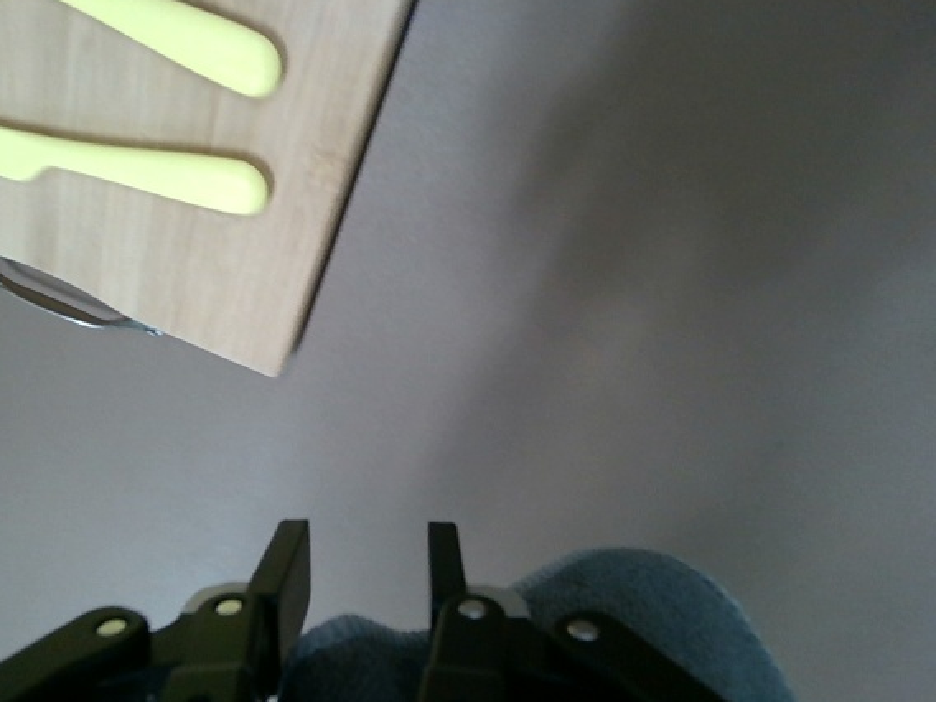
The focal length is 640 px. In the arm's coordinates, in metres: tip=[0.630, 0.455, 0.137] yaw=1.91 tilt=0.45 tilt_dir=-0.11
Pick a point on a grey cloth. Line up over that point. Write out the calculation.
Grey cloth: pixel (355, 669)
Where the gripper would land: (449, 310)
Offset right in the picture ≈ 0.009 m, ignoring height (the point only appears left of the landing spot because of the viewpoint)
Offset up in the picture ≈ 0.021 m, ignoring height (the point only appears below the landing spot because of the viewpoint)
Picture right, in the arm's axes = (cos(yaw), sin(yaw)) = (cos(1.91), sin(1.91)) = (-0.333, 0.943)
Picture up, in the arm's axes = (-sin(yaw), cos(yaw)) = (-0.943, -0.333)
Move = offset right × picture right + offset up × picture up = 0.009 × (-0.333, 0.943) + 0.021 × (-0.943, -0.333) = (-0.023, 0.001) m
New position = tip + move = (0.630, 0.455) + (-0.023, 0.001) = (0.607, 0.456) m
Distance to move = √((-0.023)² + 0.001²) = 0.023 m
Lined up to begin with (within 0.02 m)? 0.023 ≥ 0.02, so no
